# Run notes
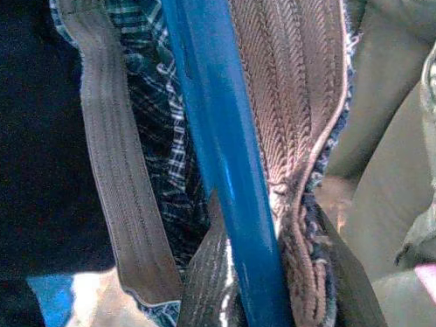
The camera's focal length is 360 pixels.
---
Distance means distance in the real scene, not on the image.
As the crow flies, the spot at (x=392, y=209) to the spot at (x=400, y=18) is 23.8 centimeters.
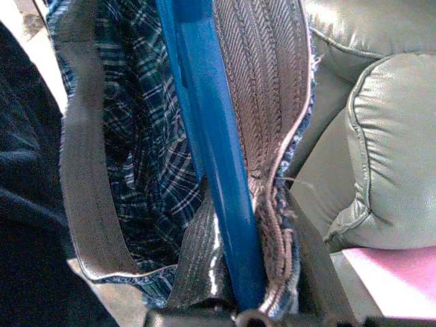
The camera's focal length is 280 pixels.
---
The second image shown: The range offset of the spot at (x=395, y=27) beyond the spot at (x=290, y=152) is 32.4 centimeters.
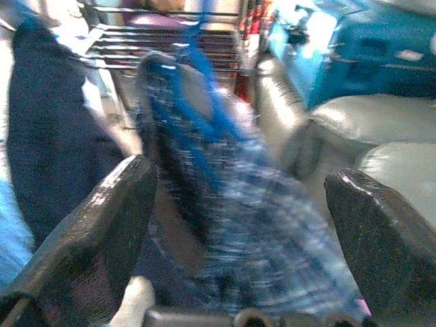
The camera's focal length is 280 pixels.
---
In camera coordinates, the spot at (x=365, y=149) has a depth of 50.7 centimeters.
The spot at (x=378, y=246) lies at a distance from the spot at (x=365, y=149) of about 49.2 centimeters.
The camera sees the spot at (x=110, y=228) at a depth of 6.4 centimeters.
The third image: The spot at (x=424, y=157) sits 44.1 centimeters from the camera.
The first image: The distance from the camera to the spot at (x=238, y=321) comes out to 5.9 centimeters.
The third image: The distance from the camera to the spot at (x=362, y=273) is 8.1 centimeters.
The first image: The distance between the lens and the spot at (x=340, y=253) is 6.7 centimeters.
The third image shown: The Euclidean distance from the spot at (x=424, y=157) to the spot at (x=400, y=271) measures 47.4 centimeters.
